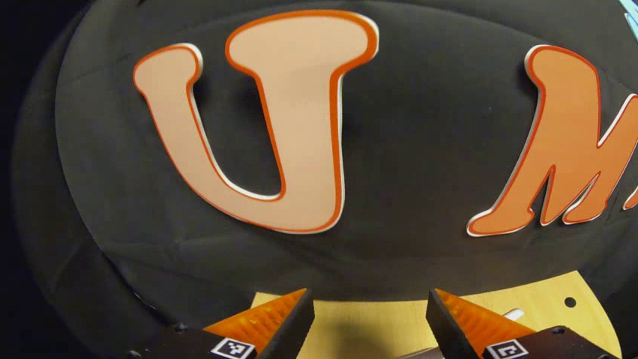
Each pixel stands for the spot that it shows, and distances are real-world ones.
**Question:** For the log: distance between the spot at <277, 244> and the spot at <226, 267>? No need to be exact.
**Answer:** That's roughly 18cm.

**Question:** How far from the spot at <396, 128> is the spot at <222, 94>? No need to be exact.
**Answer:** About 19cm, straight-line.

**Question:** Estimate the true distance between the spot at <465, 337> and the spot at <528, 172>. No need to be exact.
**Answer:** Approximately 26cm.

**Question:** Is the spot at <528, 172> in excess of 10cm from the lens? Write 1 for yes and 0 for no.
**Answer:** 1

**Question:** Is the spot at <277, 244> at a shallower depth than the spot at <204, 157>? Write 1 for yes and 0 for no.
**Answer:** 0

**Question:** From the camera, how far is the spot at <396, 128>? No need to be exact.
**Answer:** Somewhere near 22cm.

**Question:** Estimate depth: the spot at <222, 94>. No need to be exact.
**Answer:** Its depth is about 23cm.

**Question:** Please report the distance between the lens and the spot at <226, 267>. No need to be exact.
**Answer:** That's 45cm.

